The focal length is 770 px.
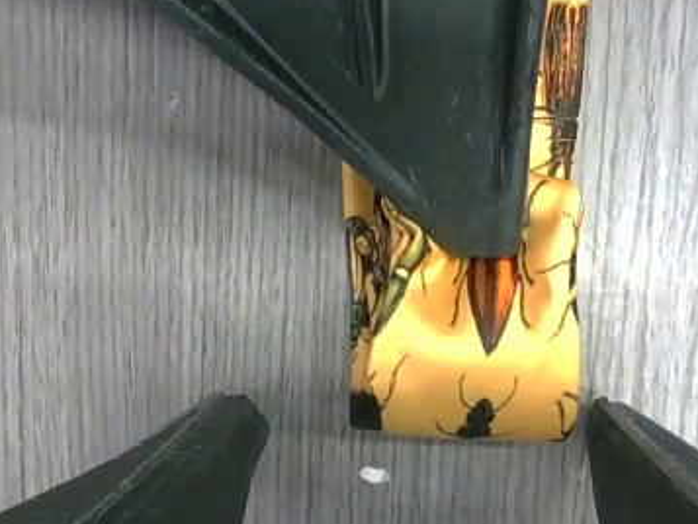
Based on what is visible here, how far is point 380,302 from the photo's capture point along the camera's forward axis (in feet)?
0.43

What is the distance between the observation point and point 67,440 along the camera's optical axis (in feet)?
0.52

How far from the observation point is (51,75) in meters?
0.16

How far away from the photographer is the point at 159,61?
0.504ft

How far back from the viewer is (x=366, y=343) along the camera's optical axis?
0.13 metres

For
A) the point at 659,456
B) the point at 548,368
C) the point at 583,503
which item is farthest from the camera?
the point at 583,503

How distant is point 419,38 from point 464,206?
0.03 m

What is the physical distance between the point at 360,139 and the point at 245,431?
0.205ft

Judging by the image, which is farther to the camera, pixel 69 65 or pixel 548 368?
pixel 69 65

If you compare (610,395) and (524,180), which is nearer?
(524,180)

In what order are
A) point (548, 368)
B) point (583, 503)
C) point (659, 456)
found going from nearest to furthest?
point (659, 456), point (548, 368), point (583, 503)

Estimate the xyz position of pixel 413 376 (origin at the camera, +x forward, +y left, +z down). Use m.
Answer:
(0.129, -0.011, 0.019)

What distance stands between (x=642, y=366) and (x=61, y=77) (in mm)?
126

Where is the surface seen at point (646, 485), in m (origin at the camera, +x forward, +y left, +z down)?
(0.108, -0.044, 0.033)

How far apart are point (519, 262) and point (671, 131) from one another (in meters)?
0.05

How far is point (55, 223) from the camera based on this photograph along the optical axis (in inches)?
6.16

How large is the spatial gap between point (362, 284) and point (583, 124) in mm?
53

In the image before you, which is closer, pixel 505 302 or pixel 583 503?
pixel 505 302

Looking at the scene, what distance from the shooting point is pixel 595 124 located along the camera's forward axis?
14.6 centimetres

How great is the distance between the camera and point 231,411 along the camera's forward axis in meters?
0.14

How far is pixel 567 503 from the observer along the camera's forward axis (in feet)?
0.49

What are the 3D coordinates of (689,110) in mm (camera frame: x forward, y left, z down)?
(145, -66, -30)

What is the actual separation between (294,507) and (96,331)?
0.171 ft
